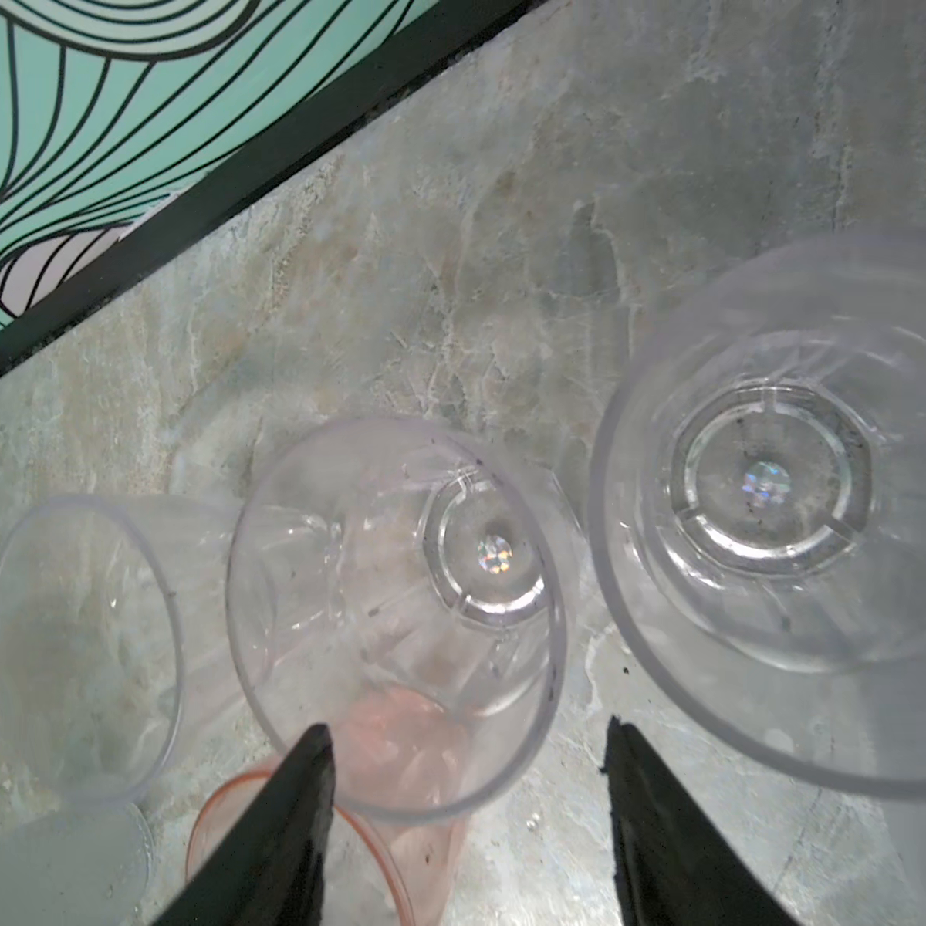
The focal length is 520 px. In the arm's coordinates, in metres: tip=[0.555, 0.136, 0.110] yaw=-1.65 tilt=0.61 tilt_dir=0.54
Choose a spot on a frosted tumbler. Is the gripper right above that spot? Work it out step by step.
Frosted tumbler: pixel (887, 512)
Spot straight below the gripper: (563, 610)
Offset right in the picture: about 0.095 m
Offset up in the picture: about 0.036 m
Picture right, in the arm's axes = (cos(yaw), sin(yaw)) = (cos(-1.65), sin(-1.65)) = (-0.079, -0.997)
Picture up, in the arm's axes = (-sin(yaw), cos(yaw)) = (0.997, -0.079)
Move = offset right * picture right + offset up * picture up = 0.095 * (-0.079, -0.997) + 0.036 * (0.997, -0.079) = (0.028, -0.098) m
New position = tip + move = (0.555, 0.136) + (0.028, -0.098) = (0.583, 0.038) m
Length of the move = sqrt(0.028^2 + (-0.098)^2) = 0.102 m
Lined up (within 0.02 m)? 0.102 >= 0.02, so no
